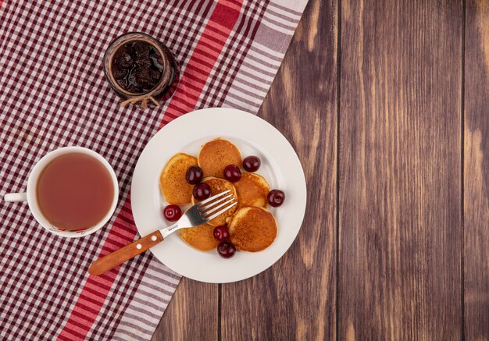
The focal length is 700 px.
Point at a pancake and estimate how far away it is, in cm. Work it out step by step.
Pixel: (176, 179)
Endpoints: (174, 204), (180, 153)
Size in the image = √((180 − 174)² + (204 − 153)²) = 51 px
True size ≈ 6.2 cm
Distance from the camera = focal length × true size ÷ size in the image = 700 × 6.2 ÷ 51 = 85.1 cm
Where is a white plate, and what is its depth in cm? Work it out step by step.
Pixel: (248, 145)
Endpoints: (185, 276), (249, 114)
Size in the image = √((249 − 185)² + (276 − 114)²) = 174 px
True size ≈ 21.4 cm
Distance from the camera = focal length × true size ÷ size in the image = 700 × 21.4 ÷ 174 = 86.1 cm
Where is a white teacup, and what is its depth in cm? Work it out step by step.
Pixel: (33, 196)
Endpoints: (4, 197), (118, 189)
Size in the image = √((118 − 4)² + (197 − 189)²) = 114 px
True size ≈ 13.1 cm
Distance from the camera = focal length × true size ÷ size in the image = 700 × 13.1 ÷ 114 = 80.4 cm
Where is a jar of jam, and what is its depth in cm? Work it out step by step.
Pixel: (140, 69)
Endpoints: (112, 42), (169, 97)
Size in the image = √((169 − 112)² + (97 − 42)²) = 79 px
True size ≈ 9.4 cm
Distance from the camera = focal length × true size ÷ size in the image = 700 × 9.4 ÷ 79 = 83.3 cm
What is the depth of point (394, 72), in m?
0.90
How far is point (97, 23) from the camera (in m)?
0.88
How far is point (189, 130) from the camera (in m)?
0.86
